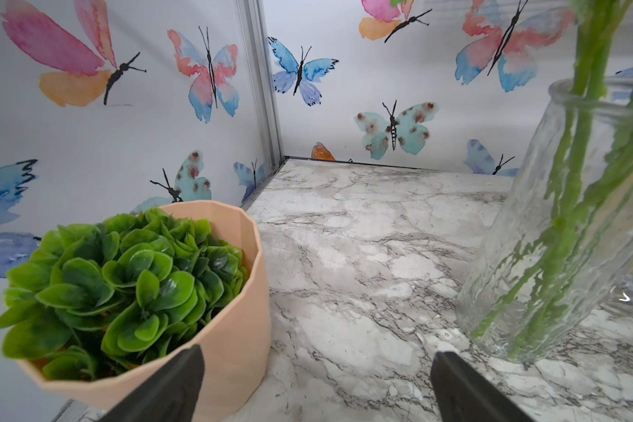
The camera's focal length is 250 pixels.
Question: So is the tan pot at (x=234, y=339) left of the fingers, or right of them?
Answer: Left

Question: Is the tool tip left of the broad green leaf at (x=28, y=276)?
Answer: No

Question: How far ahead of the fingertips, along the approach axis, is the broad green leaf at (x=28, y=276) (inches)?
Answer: Around 1.8 inches

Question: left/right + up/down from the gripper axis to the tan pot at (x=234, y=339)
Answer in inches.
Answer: Left 1.9 inches; down 1.4 inches

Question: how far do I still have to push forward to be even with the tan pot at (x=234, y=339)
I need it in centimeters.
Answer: Around 3.9 centimeters

